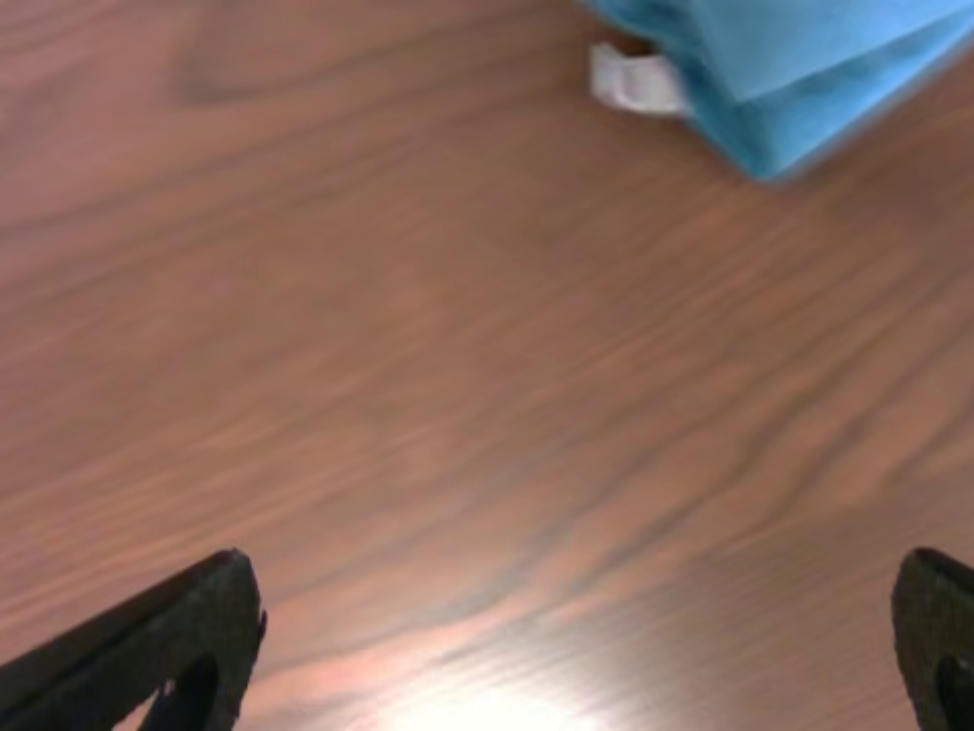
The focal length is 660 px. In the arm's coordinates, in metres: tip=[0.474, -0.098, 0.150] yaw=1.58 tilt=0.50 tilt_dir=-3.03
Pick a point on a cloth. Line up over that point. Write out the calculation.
Cloth: at (796, 68)
Going straight down, the gripper lands at: (589, 481)
Error right in the image ≈ 0.070 m
Error up in the image ≈ 0.143 m
Image right, in the arm's axes = (cos(yaw), sin(yaw)) = (cos(1.58), sin(1.58)) = (-0.009, 1.000)
Image up, in the arm's axes = (-sin(yaw), cos(yaw)) = (-1.000, -0.009)
Move = error right × image right + error up × image up = 0.070 × (-0.009, 1.000) + 0.143 × (-1.000, -0.009) = (-0.144, 0.069) m
Target = tip + move = (0.474, -0.098) + (-0.144, 0.069) = (0.330, -0.029) m
Length of the move = √((-0.144)² + 0.069²) = 0.160 m
Lined up before the move (within 0.02 m)? 0.160 ≥ 0.02, so no
